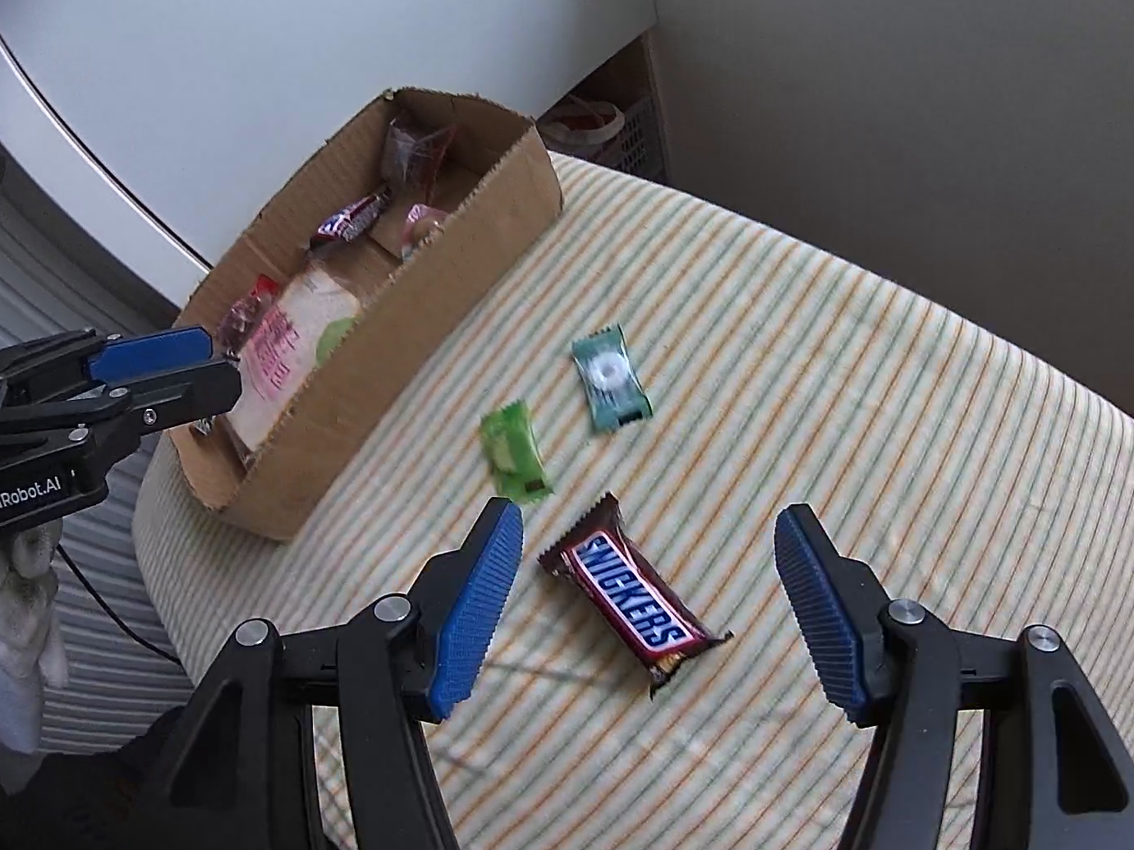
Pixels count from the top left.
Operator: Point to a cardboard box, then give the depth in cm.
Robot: (445, 321), 25.3 centimetres
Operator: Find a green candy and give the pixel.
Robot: (514, 450)
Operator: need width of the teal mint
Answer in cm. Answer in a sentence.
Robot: A gripper closing on the teal mint needs an opening of about 2.4 centimetres.
